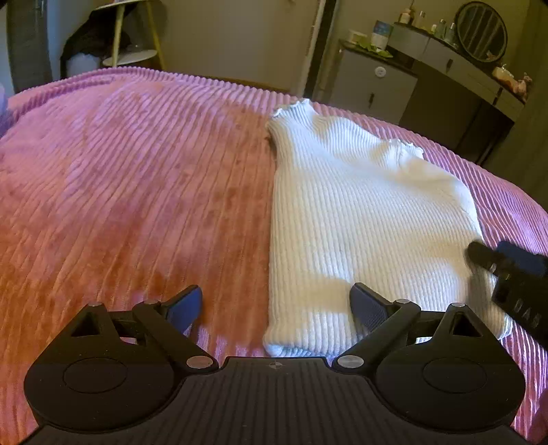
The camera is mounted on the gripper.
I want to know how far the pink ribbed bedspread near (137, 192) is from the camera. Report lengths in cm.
Approx. 20.3 centimeters
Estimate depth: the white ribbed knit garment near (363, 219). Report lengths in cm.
Approx. 16.9 centimeters
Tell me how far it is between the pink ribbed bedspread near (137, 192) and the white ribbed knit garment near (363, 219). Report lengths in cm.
Approx. 18.8 centimeters
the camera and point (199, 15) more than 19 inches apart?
Yes
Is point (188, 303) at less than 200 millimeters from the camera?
Yes
